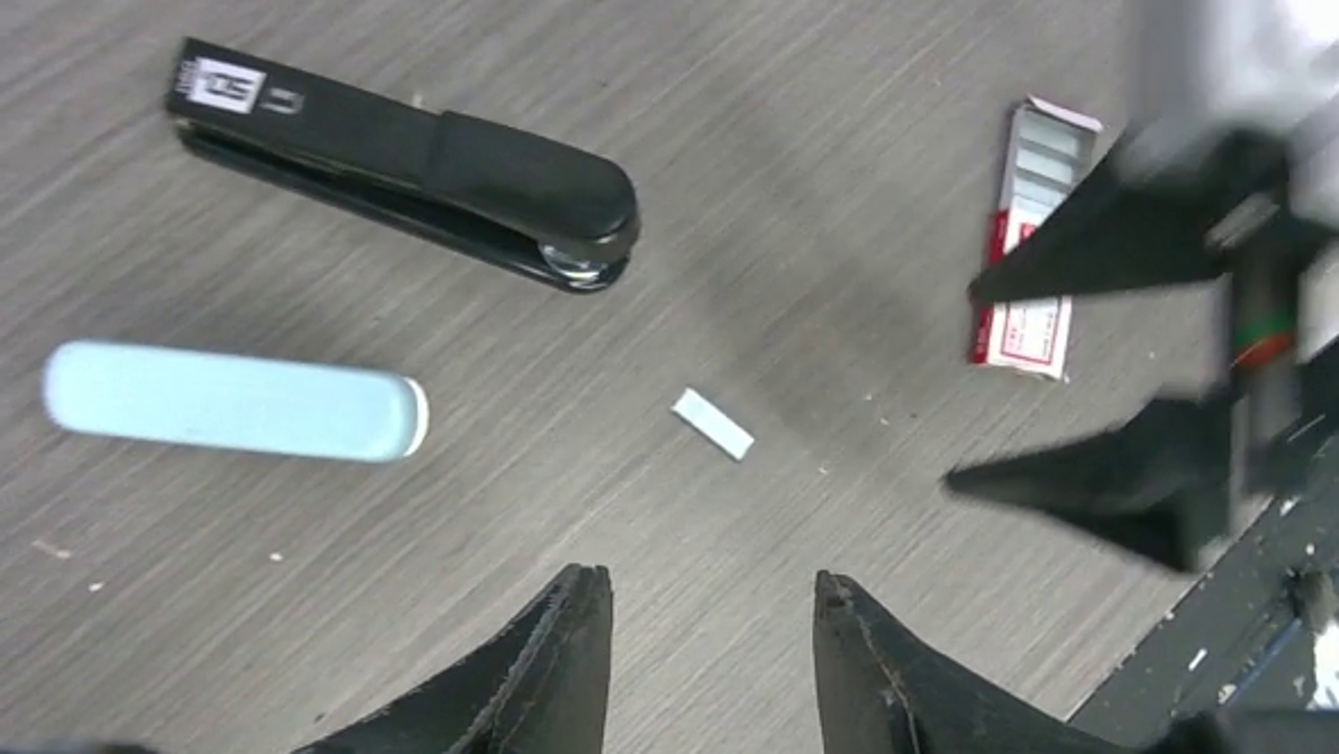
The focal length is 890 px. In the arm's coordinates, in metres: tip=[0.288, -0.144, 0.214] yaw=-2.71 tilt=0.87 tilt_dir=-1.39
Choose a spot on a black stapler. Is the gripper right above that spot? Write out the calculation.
Black stapler: pixel (532, 205)
Spot straight below the gripper: (565, 506)
Error right in the picture: about -0.017 m
Error up in the picture: about 0.095 m
Picture right, in the arm's axes = (cos(yaw), sin(yaw)) = (cos(-2.71), sin(-2.71)) = (-0.908, -0.418)
Picture up, in the arm's axes = (-sin(yaw), cos(yaw)) = (0.418, -0.908)
Move = error right * picture right + error up * picture up = -0.017 * (-0.908, -0.418) + 0.095 * (0.418, -0.908) = (0.055, -0.079) m
Target = tip + move = (0.288, -0.144) + (0.055, -0.079) = (0.343, -0.223) m
Distance to move = sqrt(0.055^2 + (-0.079)^2) = 0.096 m
Lined up (within 0.02 m)? 0.096 >= 0.02, so no
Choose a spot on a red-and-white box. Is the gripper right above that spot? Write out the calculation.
Red-and-white box: pixel (1022, 337)
Spot straight below the gripper: (565, 506)
Error right in the picture: about 0.194 m
Error up in the picture: about 0.068 m
Picture right, in the arm's axes = (cos(yaw), sin(yaw)) = (cos(-2.71), sin(-2.71)) = (-0.908, -0.418)
Picture up, in the arm's axes = (-sin(yaw), cos(yaw)) = (0.418, -0.908)
Move = error right * picture right + error up * picture up = 0.194 * (-0.908, -0.418) + 0.068 * (0.418, -0.908) = (-0.148, -0.143) m
Target = tip + move = (0.288, -0.144) + (-0.148, -0.143) = (0.140, -0.287) m
Distance to move = sqrt((-0.148)^2 + (-0.143)^2) = 0.206 m
Lined up (within 0.02 m)? 0.206 >= 0.02, so no
